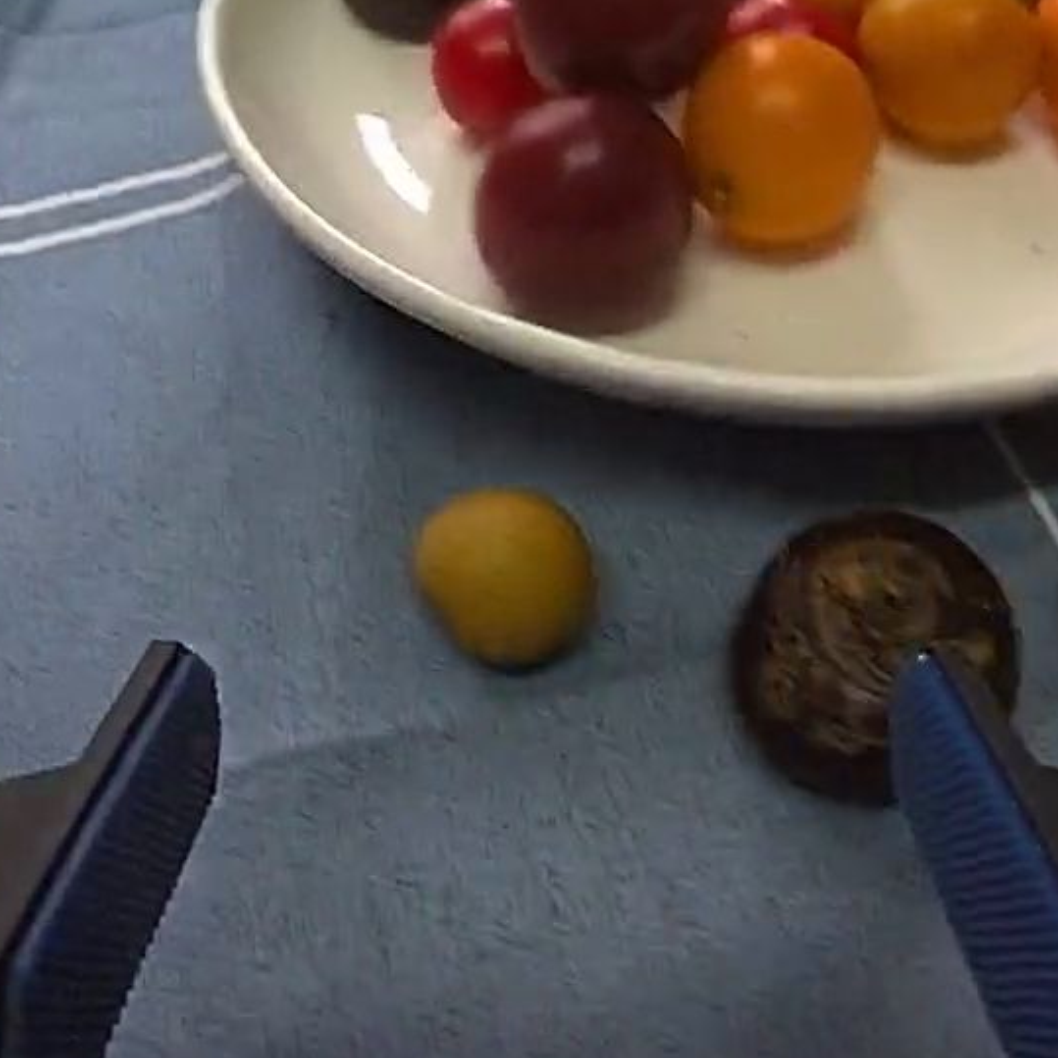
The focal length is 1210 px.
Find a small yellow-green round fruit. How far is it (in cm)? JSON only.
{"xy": [497, 562], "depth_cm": 16.9}
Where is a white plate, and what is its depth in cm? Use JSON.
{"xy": [1011, 279], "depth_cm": 21.8}
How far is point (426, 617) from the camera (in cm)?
18.4
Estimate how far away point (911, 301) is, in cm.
21.6
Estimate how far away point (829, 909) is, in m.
0.148
